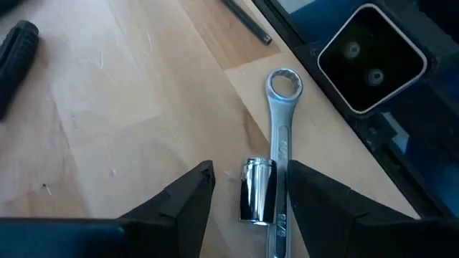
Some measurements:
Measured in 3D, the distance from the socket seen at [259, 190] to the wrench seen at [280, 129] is 4.0 cm.
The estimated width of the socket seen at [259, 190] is 1.5 cm.
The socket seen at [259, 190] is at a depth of 9.8 cm.
